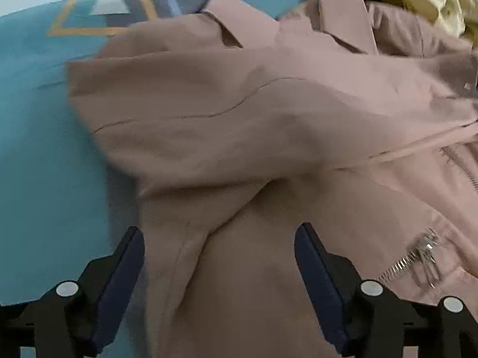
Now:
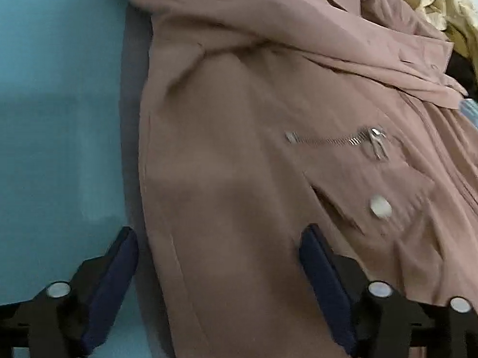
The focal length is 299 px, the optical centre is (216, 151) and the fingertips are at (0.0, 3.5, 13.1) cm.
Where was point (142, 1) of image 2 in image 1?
[113, 157]
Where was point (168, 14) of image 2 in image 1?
[149, 185]
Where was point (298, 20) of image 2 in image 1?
[319, 136]
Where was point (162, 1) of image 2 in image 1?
[137, 156]
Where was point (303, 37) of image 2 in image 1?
[329, 154]
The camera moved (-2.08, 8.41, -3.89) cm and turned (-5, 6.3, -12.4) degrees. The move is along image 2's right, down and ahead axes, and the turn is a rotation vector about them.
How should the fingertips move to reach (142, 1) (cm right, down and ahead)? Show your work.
Match in image 1: (113, 157)
Lens distortion: too large to triangulate
Estimated depth ≈ 19.0 cm
Right of the camera ≈ -5.3 cm
Down from the camera ≈ -10.8 cm
From the fingertips = (right, down, depth) − fingertips = (-5.3, -10.8, 19.0) − (0.0, 3.5, 13.1) = (-5.3, -14.3, 5.9) cm
Between the fingers? no
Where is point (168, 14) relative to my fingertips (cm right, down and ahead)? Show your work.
Match in image 1: (149, 185)
Lens distortion: too large to triangulate
Estimated depth ≈ 19.0 cm
Right of the camera ≈ -3.3 cm
Down from the camera ≈ -9.5 cm
From the fingertips = (right, down, depth) − fingertips = (-3.3, -9.5, 19.0) − (0.0, 3.5, 13.1) = (-3.3, -13.0, 5.9) cm
Between the fingers? no
